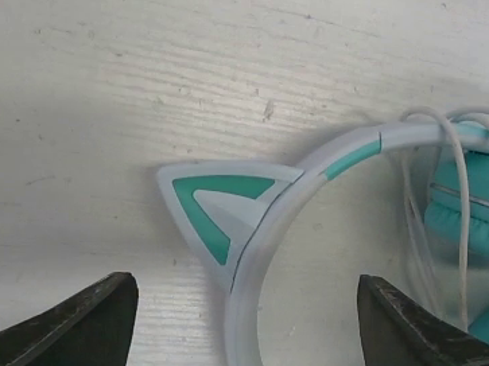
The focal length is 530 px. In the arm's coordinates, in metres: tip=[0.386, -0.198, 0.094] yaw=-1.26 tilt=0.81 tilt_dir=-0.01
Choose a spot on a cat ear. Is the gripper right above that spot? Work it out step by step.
Cat ear: pixel (217, 199)
Going straight down, the gripper lands at: (206, 255)
Offset right in the image ≈ 0.004 m
Offset up in the image ≈ 0.021 m
Image right, in the arm's axes = (cos(yaw), sin(yaw)) = (cos(-1.26), sin(-1.26)) = (0.306, -0.952)
Image up, in the arm's axes = (-sin(yaw), cos(yaw)) = (0.952, 0.306)
Move = offset right · image right + offset up · image up = 0.004 · (0.306, -0.952) + 0.021 · (0.952, 0.306) = (0.021, 0.003) m
Target = tip + move = (0.386, -0.198) + (0.021, 0.003) = (0.407, -0.195) m
Distance to move = √(0.021² + 0.003²) = 0.021 m
Lined up (within 0.02 m)? 0.021 ≥ 0.02, so no
